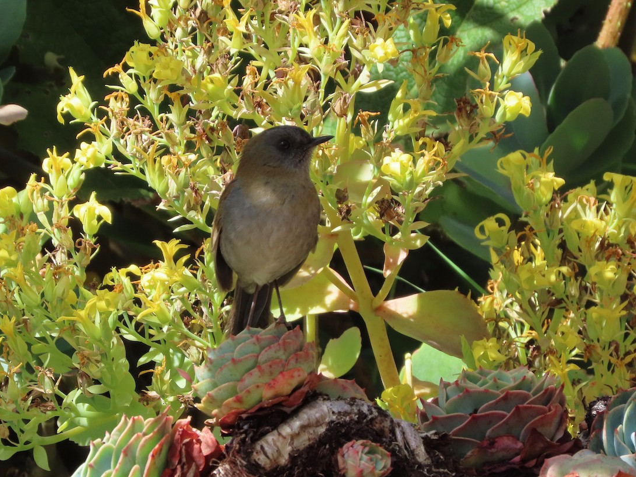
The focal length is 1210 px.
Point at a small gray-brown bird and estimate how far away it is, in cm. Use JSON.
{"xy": [266, 221], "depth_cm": 87.6}
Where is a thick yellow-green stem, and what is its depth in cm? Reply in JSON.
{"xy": [369, 311], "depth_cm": 73.9}
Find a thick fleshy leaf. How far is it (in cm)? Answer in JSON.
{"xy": [430, 322], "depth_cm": 74.6}
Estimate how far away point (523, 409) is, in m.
0.581
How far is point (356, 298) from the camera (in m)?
0.743
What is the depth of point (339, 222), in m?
0.708
